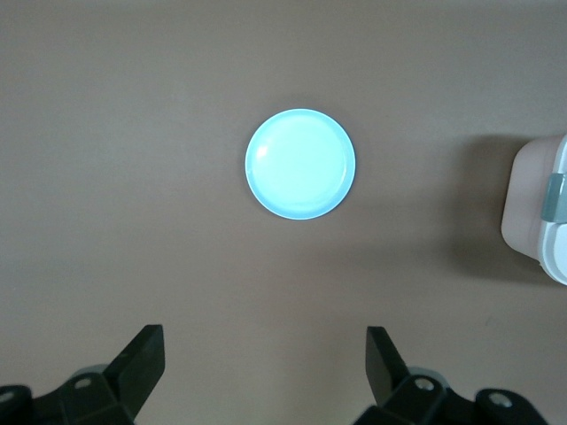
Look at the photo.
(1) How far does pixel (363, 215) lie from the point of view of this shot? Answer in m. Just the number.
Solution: 0.610
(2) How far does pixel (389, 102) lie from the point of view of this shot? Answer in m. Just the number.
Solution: 0.584
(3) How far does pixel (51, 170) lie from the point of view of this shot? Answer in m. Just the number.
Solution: 0.602
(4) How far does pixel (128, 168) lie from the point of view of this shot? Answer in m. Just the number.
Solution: 0.601
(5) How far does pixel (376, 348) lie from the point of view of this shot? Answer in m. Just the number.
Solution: 0.133
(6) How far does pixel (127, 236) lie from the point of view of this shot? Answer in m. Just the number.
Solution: 0.617
